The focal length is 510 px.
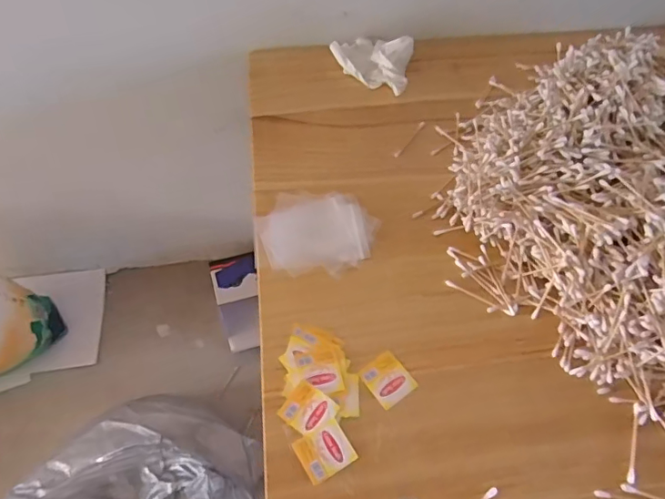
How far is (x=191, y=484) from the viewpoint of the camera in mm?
771

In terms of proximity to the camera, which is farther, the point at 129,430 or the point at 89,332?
the point at 89,332

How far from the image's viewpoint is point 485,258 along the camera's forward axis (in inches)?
21.91

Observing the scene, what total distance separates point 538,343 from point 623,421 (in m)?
0.098

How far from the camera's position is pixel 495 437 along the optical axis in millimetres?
447

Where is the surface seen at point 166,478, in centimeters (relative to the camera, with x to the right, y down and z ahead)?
(-27.0, 37.1, 82.2)

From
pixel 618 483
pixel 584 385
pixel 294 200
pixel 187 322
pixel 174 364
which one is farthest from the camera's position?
pixel 187 322

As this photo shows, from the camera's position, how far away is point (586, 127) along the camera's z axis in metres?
0.559

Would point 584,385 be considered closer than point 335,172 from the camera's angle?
Yes

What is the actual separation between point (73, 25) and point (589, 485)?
1450 millimetres

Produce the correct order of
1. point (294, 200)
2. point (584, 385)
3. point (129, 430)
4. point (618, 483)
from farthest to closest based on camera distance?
1. point (129, 430)
2. point (294, 200)
3. point (584, 385)
4. point (618, 483)

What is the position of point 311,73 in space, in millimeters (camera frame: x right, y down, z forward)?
(-30, -255, 734)

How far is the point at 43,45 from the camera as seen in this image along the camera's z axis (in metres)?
1.229

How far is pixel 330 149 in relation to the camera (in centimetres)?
65.9

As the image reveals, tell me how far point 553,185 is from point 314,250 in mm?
264

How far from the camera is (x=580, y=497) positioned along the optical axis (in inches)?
16.75

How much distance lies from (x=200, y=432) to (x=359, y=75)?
66.6 cm

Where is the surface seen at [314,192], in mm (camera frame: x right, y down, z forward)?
(-22, -69, 610)

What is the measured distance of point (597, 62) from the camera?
61.8cm

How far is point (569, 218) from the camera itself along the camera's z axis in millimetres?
513

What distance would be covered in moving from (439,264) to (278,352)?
198mm

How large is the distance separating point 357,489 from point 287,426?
80 mm
